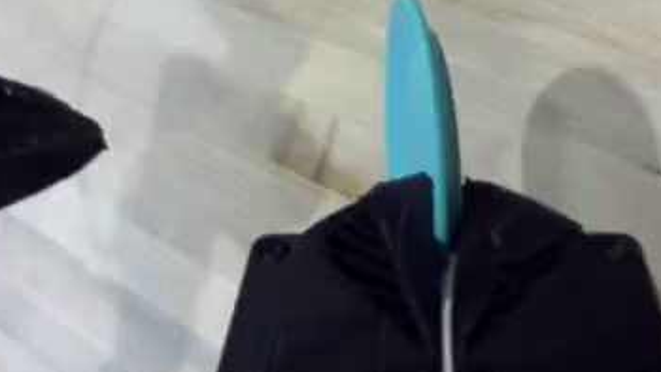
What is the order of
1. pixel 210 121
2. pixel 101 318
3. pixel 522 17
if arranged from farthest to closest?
pixel 101 318 > pixel 210 121 > pixel 522 17

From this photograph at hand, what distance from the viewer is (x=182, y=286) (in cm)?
53.1

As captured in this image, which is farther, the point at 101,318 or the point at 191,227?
the point at 101,318

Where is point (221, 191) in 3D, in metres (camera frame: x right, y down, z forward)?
(-0.076, 0.003, 0.517)

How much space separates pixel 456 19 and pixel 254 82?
15.9 cm

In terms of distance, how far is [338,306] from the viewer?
5.42 inches

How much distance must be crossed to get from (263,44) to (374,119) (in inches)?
4.32

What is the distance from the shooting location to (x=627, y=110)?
0.366 meters

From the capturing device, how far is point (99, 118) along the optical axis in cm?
58.8

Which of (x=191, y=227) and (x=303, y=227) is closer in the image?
(x=303, y=227)

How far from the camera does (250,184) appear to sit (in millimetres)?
504

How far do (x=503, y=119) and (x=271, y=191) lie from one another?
17.4cm

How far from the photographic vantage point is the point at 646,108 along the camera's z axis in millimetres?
361

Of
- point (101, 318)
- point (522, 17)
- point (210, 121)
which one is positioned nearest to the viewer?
point (522, 17)

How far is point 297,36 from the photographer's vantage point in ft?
1.606

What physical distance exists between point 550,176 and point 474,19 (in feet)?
0.360

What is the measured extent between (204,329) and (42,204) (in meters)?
0.197

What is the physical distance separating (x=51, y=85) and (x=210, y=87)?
0.171 m

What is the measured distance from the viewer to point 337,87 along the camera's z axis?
1.541ft

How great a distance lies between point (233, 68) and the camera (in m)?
0.518

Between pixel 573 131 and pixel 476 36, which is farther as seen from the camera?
pixel 476 36

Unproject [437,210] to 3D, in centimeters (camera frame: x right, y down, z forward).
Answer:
(2.7, 0.6, 17.1)

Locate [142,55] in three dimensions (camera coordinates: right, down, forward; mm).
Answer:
(-145, -103, 567)
